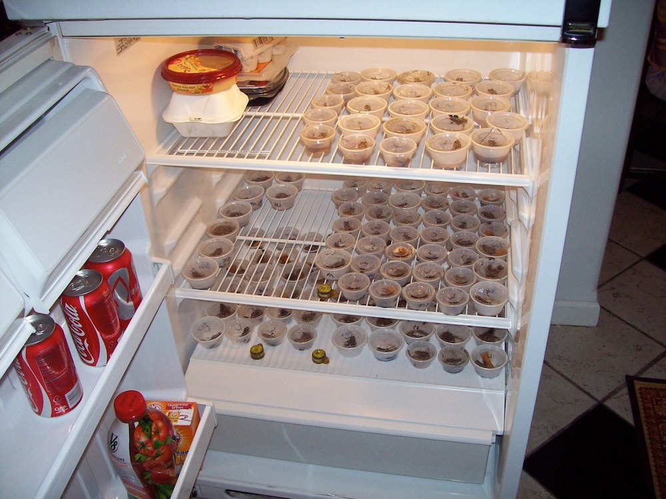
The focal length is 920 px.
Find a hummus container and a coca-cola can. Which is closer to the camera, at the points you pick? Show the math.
Hummus container: pixel (201, 71), depth: about 132.1 cm
Coca-cola can: pixel (48, 370), depth: about 106.9 cm
Comparison: 106.9 < 132.1
Closer to the camera: coca-cola can
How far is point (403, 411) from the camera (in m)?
1.41
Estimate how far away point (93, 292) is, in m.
1.10
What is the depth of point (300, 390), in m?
1.45
